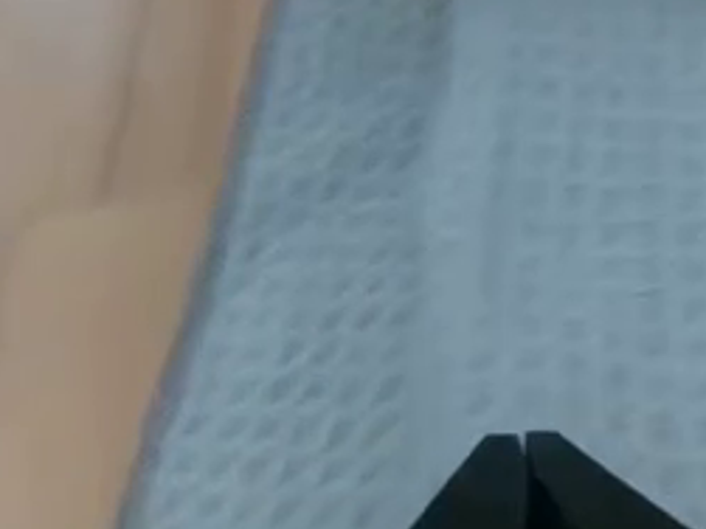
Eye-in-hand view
Of point (268, 527) and point (516, 173), which is a longer way from the camera? Answer: Point (516, 173)
Depth reading at point (291, 454)? A rough figure will do. Answer: 16 cm
Tell me by how much point (361, 83) is farther from the camera than point (240, 392). A rough figure will do. Answer: 4 cm
Between point (291, 454) and point (516, 173), what's the distance? A rough figure will do. Answer: 7 cm
For this photo, is point (634, 29) or point (704, 220) closer to the camera? Answer: Point (704, 220)
Estimate the true distance between point (361, 83) and point (268, 527). A rough figure will do. Answer: 10 cm
